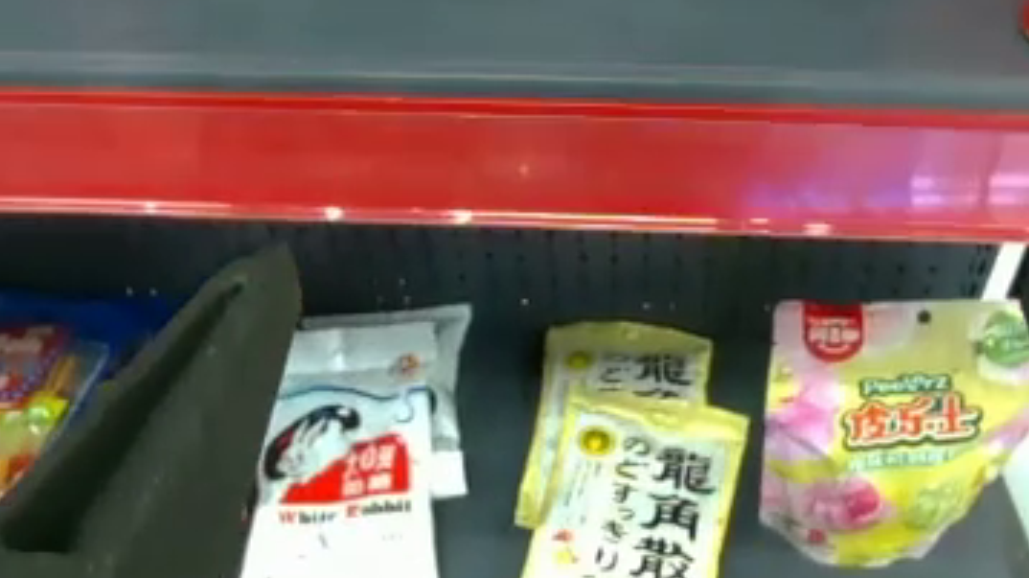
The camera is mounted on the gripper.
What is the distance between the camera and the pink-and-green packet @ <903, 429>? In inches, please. The pink-and-green packet @ <903, 429> sits about 22.4 in away.
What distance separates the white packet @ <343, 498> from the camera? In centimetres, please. The white packet @ <343, 498> sits about 64.3 cm away.
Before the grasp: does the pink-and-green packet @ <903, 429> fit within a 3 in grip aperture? Nope
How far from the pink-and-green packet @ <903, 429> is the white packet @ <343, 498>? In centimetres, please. Approximately 36.6 cm.
